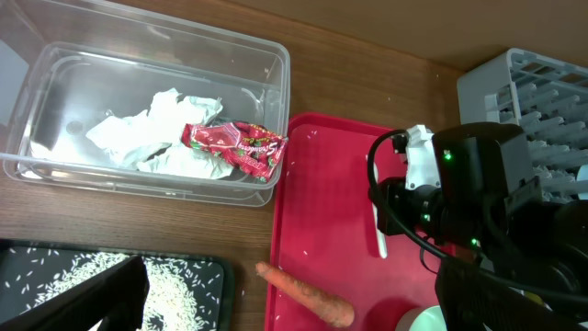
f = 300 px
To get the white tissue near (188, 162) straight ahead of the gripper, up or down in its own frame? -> down
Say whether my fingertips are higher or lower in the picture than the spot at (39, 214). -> lower
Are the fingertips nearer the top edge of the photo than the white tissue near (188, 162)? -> no
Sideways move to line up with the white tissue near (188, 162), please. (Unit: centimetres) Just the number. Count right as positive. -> -13.6
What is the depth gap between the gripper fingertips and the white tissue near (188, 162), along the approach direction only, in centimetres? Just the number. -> 27.6
